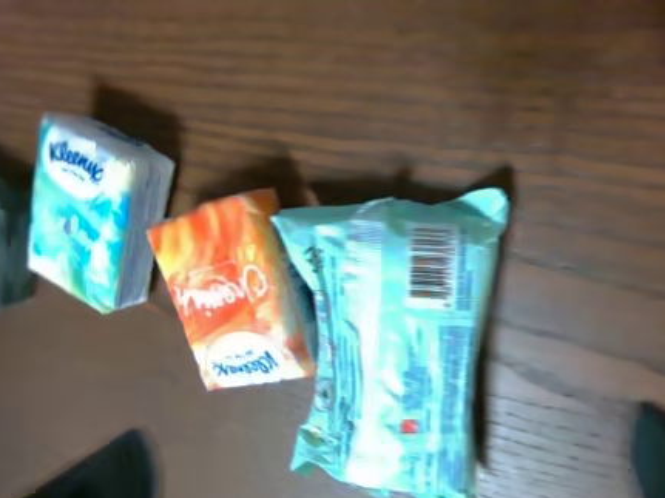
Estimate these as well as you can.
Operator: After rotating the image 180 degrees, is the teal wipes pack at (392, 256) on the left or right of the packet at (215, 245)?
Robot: Left
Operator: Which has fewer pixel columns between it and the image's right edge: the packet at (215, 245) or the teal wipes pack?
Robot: The teal wipes pack
